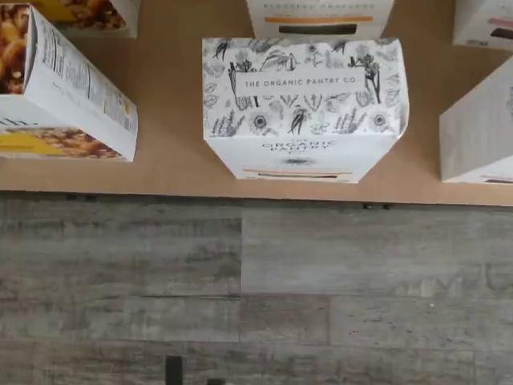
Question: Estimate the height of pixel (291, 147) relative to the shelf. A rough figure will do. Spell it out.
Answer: sixteen centimetres

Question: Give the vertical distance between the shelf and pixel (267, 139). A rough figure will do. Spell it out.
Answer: eighteen centimetres

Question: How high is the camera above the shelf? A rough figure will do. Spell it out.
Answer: forty-seven centimetres

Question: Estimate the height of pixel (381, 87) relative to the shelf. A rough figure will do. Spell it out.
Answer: nineteen centimetres

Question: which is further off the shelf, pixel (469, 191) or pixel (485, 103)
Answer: pixel (485, 103)

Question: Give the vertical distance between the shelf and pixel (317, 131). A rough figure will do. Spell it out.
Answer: eighteen centimetres

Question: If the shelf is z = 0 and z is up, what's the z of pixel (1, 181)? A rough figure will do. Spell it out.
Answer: zero centimetres

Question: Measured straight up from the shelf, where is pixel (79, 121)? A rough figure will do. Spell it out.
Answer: thirteen centimetres

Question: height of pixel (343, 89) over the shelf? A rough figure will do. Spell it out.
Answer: nineteen centimetres

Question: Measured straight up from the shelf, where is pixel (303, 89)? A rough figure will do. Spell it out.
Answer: nineteen centimetres

